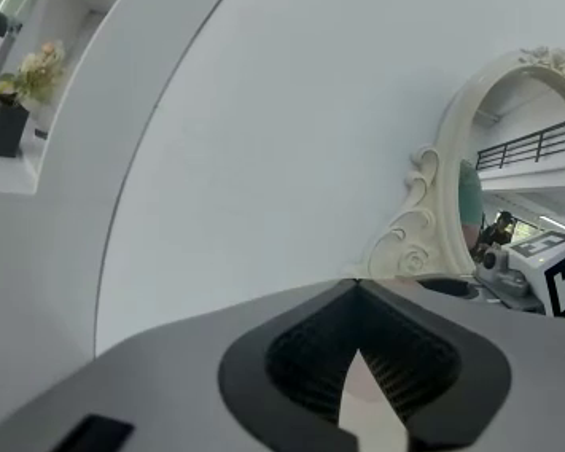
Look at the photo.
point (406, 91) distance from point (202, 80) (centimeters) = 50.4
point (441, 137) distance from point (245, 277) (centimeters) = 51.1
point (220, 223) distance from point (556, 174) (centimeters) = 78.4
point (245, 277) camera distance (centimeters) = 56.1
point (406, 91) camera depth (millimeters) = 399
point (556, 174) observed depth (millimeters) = 303
